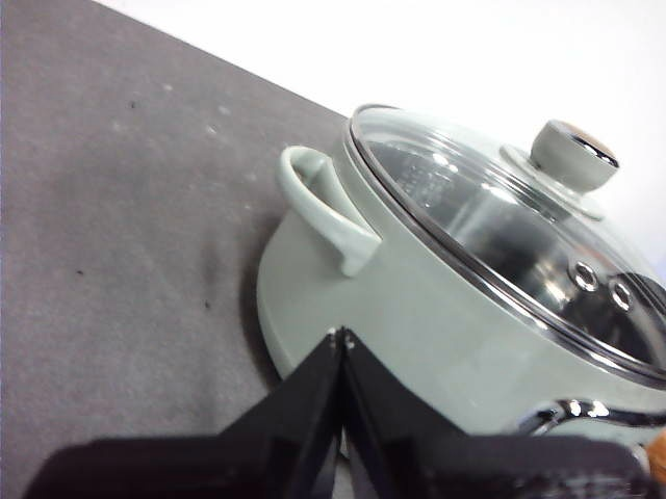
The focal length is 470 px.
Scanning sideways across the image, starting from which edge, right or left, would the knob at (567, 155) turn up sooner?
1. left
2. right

2

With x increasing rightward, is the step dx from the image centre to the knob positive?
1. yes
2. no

1

